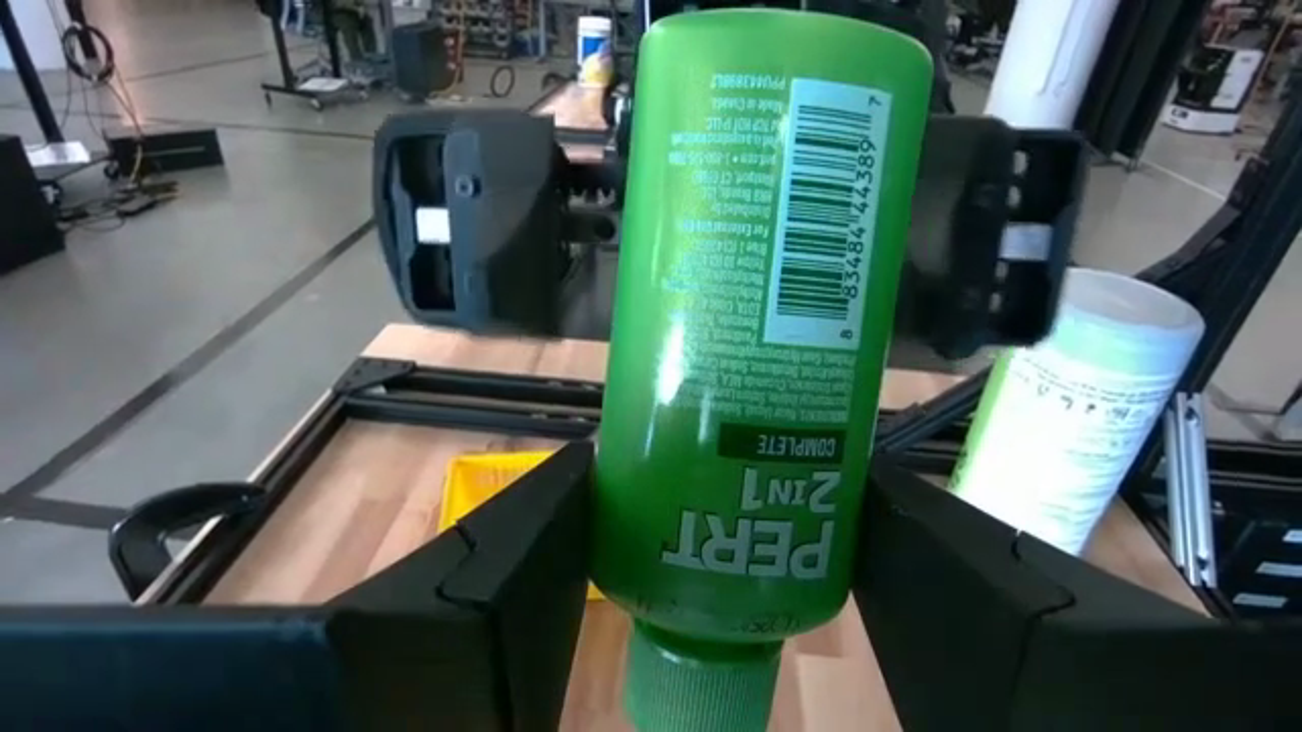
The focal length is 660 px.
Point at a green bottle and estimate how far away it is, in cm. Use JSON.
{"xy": [753, 306], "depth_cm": 8.0}
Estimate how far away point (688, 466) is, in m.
0.084
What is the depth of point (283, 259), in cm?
291.3
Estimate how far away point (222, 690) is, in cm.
3.5
